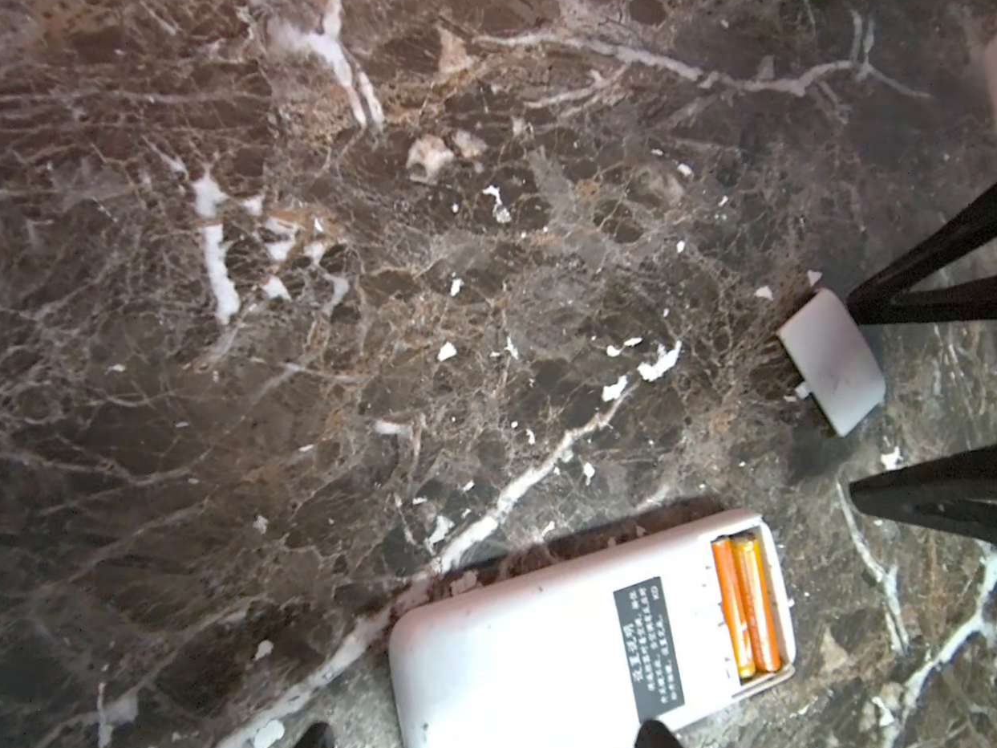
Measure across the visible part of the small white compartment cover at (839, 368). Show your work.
Physical size ≈ 4.8 cm
Edge pixels: (803, 307), (866, 413)
Size in the image = √((866 − 803)² + (413 − 307)²) = 123 px
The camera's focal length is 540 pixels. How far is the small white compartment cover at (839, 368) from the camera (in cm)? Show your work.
Distance from the camera = focal length × physical size ÷ size in the image = 540 × 4.8 ÷ 123 = 21.1 cm
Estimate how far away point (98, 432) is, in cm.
13.7
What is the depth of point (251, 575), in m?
0.146
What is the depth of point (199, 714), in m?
0.139
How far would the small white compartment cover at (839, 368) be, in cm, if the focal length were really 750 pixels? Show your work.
Distance from the camera = focal length × physical size ÷ size in the image = 750 × 4.8 ÷ 123 = 29.3 cm
